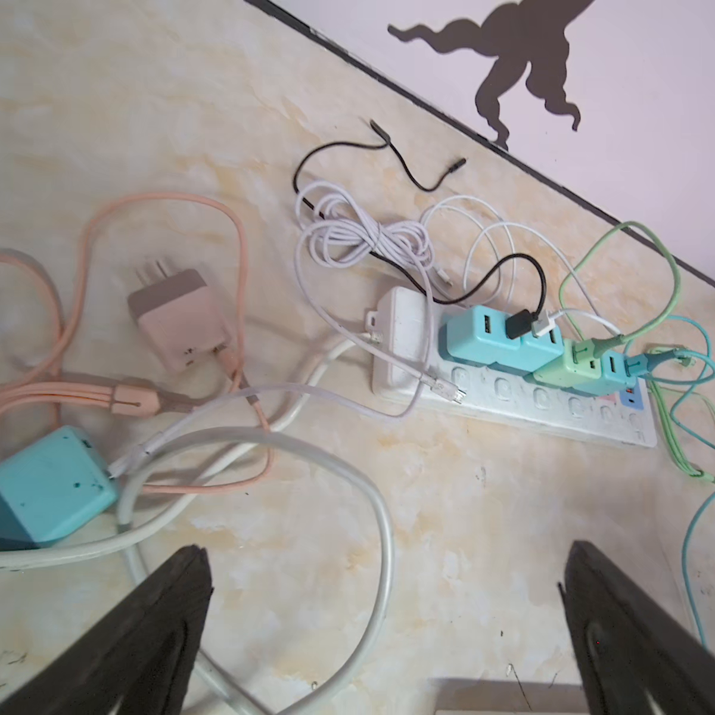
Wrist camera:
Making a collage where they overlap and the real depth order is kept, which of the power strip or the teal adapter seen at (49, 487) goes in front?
the teal adapter
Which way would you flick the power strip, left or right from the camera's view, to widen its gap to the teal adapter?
right
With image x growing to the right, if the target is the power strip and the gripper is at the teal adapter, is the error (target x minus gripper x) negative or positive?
positive
